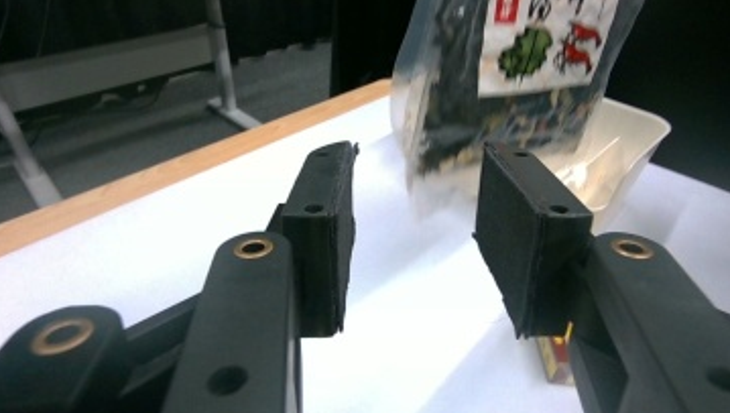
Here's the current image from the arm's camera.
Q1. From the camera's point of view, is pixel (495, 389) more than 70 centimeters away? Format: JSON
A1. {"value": false}

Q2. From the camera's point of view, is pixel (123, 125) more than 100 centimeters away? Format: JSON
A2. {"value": true}

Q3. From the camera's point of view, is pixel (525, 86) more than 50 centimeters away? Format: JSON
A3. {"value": false}

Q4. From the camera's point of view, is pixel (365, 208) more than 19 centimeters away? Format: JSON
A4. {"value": true}

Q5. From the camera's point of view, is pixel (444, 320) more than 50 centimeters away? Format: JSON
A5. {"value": false}

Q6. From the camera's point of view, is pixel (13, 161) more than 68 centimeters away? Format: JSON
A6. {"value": true}

